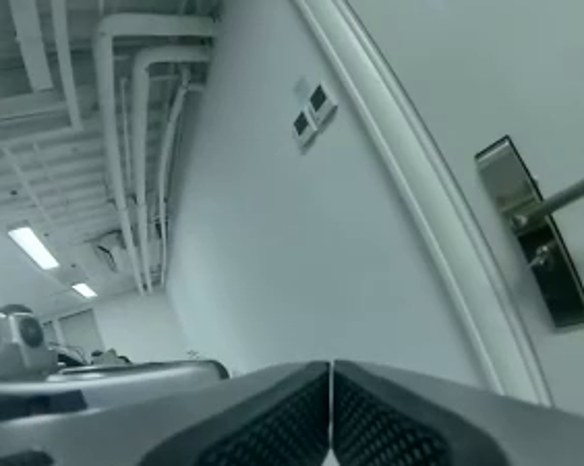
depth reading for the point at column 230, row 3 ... 42.8 inches
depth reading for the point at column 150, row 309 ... 153.9 inches
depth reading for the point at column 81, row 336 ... 138.9 inches
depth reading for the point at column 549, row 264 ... 15.6 inches
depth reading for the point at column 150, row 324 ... 149.3 inches
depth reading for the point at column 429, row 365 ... 27.3 inches
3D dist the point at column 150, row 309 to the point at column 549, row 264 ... 168.2 inches
